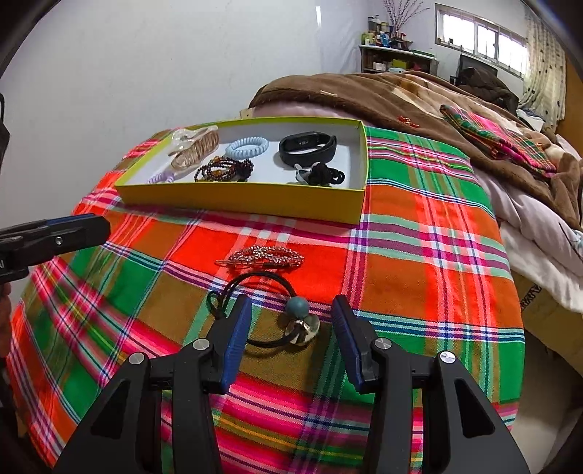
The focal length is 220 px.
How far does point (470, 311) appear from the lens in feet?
0.354

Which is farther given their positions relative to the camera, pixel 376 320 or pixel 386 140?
pixel 386 140

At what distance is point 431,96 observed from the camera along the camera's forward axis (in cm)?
54.5

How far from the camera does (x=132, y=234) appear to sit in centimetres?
18.8

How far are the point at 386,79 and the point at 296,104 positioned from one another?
1.346ft

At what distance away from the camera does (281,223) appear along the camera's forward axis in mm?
178

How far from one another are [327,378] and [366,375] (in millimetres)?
46

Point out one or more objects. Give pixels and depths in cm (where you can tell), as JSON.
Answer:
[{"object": "black hair tie", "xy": [255, 277]}, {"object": "yellow-green tray", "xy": [241, 204], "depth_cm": 17.9}, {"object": "rhinestone hair clip", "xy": [262, 257], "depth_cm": 15.2}]

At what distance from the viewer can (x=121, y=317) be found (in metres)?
0.131

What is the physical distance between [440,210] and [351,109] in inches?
12.42

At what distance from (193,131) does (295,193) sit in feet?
0.693

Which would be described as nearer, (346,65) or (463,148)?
(463,148)

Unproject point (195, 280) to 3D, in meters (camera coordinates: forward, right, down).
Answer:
(0.148, -0.067, 0.025)

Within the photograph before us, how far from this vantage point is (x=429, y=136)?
0.329 m

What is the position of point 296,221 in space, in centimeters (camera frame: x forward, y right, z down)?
(17.8, 0.5, -1.9)

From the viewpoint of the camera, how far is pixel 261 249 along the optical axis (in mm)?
157

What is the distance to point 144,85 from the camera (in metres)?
0.603

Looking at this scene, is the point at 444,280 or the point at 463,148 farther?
the point at 463,148
